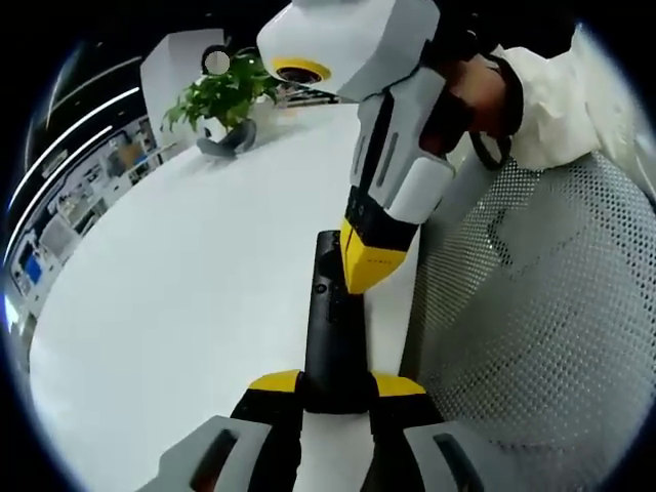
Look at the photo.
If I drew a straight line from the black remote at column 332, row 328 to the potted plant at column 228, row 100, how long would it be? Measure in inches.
About 24.9in, straight-line.
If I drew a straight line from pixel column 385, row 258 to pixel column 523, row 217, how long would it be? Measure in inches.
About 4.4in, straight-line.
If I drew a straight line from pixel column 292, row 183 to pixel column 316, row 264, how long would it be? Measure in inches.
About 8.1in, straight-line.
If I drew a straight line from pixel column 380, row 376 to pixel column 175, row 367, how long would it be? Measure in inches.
About 6.5in, straight-line.
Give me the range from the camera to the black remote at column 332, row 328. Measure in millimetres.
Roughly 125mm from the viewpoint.
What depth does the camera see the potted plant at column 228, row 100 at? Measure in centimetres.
The camera is 40.8cm from the potted plant at column 228, row 100.
